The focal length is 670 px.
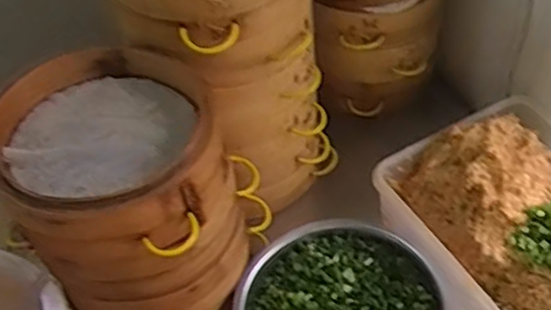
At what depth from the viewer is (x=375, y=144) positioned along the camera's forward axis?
0.873 meters

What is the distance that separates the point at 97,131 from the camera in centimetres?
56.0

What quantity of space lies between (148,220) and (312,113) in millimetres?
265

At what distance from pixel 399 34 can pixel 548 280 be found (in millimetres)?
315

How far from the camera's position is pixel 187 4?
1.746ft

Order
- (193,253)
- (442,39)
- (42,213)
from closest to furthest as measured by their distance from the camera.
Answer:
(42,213) → (193,253) → (442,39)

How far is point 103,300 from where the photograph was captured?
56.8cm

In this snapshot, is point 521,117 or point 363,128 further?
point 363,128

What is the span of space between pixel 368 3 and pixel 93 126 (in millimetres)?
323

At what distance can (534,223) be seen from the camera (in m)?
0.638

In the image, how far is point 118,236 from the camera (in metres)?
0.498

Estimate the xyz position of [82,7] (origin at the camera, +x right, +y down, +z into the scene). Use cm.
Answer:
(-23.6, -18.1, 88.1)

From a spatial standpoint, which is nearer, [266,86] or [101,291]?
[101,291]

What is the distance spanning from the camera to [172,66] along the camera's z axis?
1.901 ft

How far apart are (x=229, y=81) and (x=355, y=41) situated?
0.714ft

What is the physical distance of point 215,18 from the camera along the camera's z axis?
54.7 cm

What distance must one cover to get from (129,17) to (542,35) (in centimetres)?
43.8

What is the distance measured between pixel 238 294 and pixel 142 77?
21.1 centimetres

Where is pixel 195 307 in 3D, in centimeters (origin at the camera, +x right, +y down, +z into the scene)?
(-7.1, 13.7, 60.3)

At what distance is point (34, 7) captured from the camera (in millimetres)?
820

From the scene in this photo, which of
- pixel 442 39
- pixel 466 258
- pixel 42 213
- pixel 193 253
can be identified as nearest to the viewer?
pixel 42 213

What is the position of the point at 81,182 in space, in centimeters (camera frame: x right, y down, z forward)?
(-14.4, 2.2, 52.2)
